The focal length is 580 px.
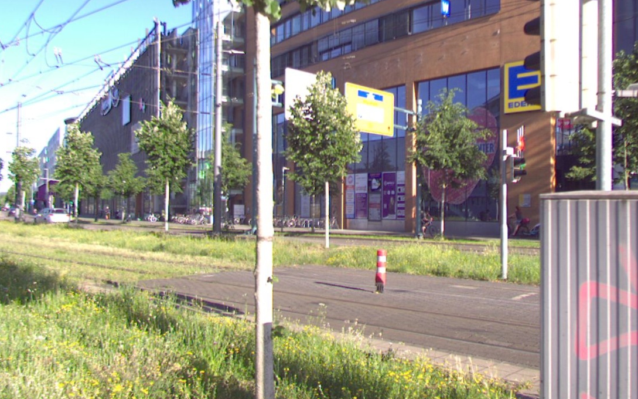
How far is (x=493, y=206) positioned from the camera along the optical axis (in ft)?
136

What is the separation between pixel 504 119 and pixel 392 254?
20.7 meters

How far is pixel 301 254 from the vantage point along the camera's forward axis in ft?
64.5

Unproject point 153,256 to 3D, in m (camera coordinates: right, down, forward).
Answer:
(-5.62, 1.88, 20.45)

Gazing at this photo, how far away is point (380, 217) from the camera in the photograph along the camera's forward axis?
43.7 meters

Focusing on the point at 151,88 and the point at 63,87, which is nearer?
the point at 63,87

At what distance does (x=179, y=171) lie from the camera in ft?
93.9

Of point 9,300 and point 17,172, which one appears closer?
point 9,300

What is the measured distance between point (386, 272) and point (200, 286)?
200 inches

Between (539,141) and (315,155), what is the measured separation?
1877 cm

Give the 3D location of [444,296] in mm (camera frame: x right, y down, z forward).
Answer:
(2384, 1780, 10897)

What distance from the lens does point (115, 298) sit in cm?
1036

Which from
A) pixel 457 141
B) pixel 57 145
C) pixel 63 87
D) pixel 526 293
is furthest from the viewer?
pixel 57 145

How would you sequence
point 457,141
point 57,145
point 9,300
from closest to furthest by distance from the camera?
point 9,300 → point 457,141 → point 57,145

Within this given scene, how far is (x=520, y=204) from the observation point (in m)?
34.6

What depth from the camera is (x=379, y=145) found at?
43739 millimetres

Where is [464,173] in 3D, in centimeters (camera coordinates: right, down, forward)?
(770, -130, 3036)

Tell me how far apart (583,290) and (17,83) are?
18988 mm

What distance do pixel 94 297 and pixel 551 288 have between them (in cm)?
880

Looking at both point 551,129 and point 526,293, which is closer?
point 526,293

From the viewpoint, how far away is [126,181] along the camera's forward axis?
60373 mm

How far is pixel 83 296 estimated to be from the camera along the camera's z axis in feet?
33.5

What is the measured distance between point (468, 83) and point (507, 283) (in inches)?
1092
